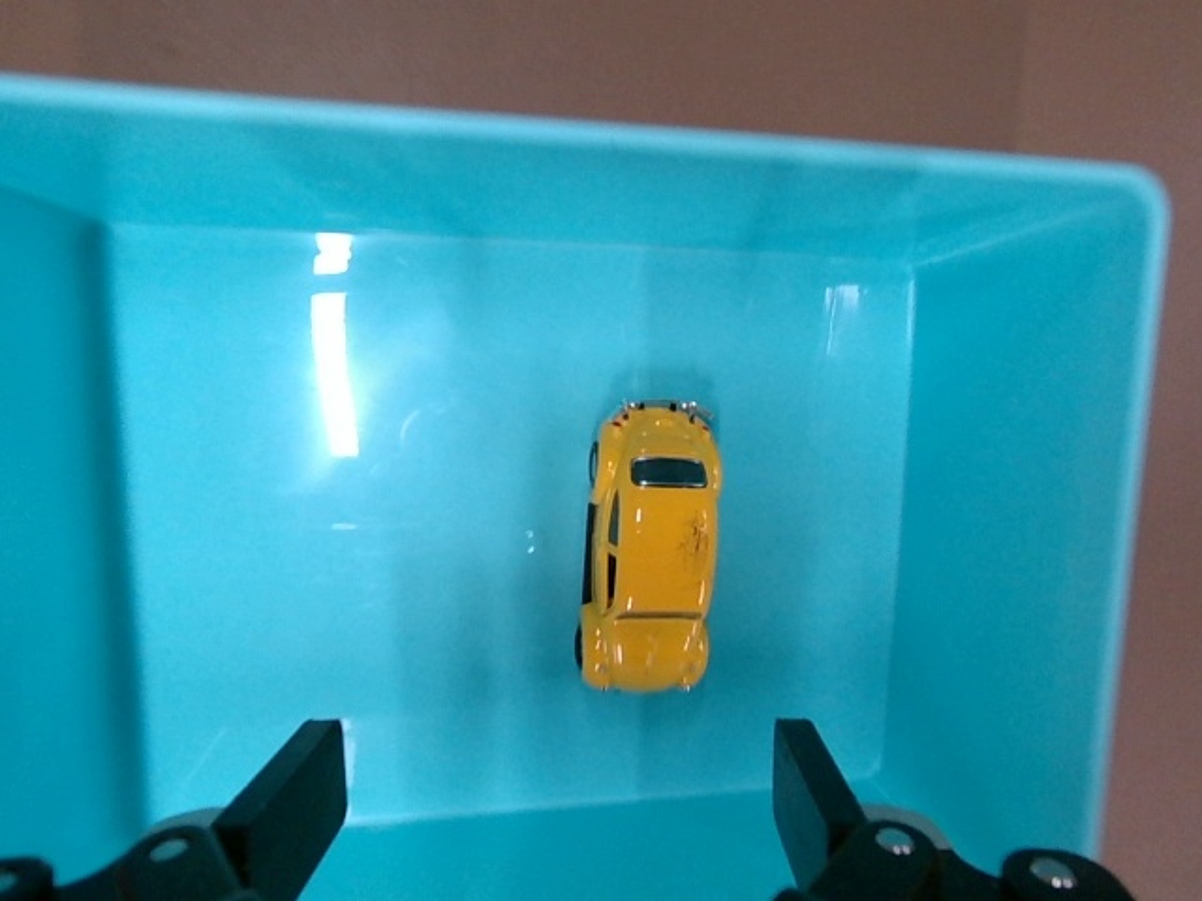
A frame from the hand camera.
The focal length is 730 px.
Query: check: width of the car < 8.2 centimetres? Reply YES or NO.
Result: YES.
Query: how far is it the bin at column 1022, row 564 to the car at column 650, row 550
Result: 12.3 centimetres.
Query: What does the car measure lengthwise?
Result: 9.9 centimetres.
